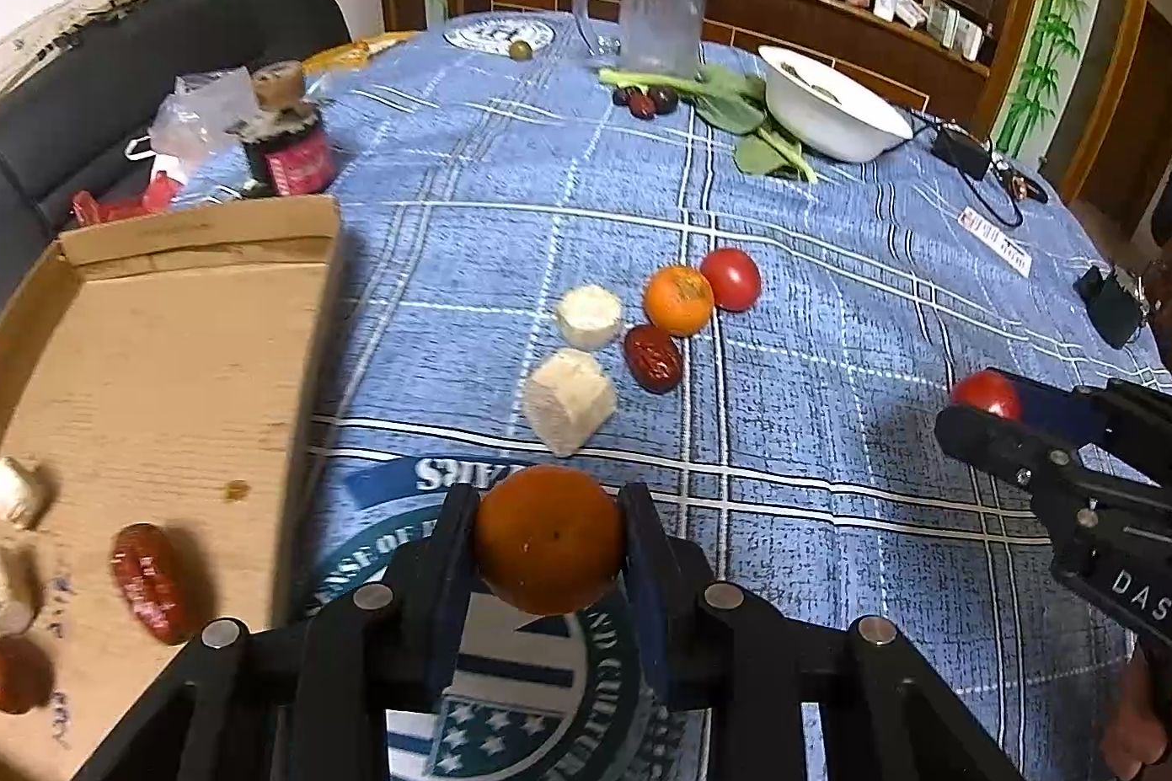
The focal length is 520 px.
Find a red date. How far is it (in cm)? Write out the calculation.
Pixel: (653, 357)
Opposite edges: (634, 327), (671, 389)
Apparent size = √((671 − 634)² + (389 − 327)²) = 72 px
Actual size ≈ 3.1 cm
Distance from the camera = focal length × actual size ÷ apparent size = 520 × 3.1 ÷ 72 = 22.4 cm
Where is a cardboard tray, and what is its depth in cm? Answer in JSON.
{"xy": [150, 334], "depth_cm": 21.2}
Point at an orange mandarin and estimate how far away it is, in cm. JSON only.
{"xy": [548, 538], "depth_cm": 10.0}
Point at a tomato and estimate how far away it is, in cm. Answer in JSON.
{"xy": [731, 280], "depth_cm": 23.5}
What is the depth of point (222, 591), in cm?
14.4
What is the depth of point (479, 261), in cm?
26.4
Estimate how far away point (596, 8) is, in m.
0.89
